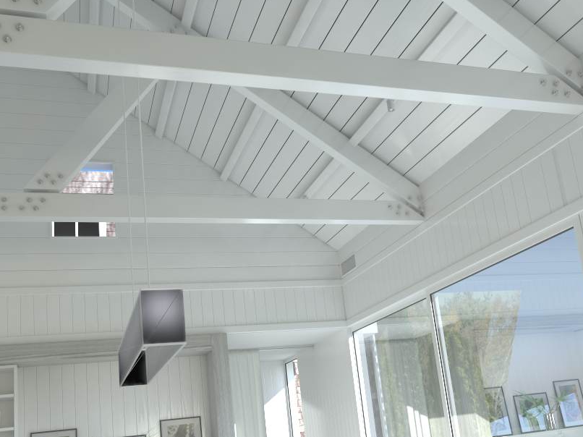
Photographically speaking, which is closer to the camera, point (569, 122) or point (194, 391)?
point (569, 122)

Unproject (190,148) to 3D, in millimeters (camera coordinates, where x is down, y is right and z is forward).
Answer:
(-887, -1298, 8409)

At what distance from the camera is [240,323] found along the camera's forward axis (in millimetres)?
7905

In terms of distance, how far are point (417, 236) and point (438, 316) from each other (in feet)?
2.89

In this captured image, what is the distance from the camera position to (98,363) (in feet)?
24.8

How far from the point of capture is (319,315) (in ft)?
27.1

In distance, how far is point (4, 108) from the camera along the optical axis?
313 inches

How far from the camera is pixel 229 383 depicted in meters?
7.52

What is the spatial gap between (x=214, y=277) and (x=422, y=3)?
4.34 m

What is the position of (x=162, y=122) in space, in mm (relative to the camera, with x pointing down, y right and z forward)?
(-1165, -1584, 8069)

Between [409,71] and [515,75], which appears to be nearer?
[409,71]

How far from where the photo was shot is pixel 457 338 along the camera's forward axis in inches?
234

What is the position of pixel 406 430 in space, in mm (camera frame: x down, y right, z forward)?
(2369, 1290, 6897)

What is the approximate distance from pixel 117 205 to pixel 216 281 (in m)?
2.65

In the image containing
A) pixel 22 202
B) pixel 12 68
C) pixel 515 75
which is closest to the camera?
pixel 515 75

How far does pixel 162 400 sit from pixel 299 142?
138 inches

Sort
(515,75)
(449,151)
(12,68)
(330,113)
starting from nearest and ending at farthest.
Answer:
(515,75), (449,151), (330,113), (12,68)

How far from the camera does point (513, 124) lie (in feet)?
17.1

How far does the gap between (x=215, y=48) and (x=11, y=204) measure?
2621 millimetres

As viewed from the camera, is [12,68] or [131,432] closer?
[131,432]

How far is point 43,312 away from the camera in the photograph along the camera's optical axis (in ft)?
23.8

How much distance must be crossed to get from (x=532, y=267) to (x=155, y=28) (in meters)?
4.10

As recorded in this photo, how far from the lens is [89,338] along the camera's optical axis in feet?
23.9
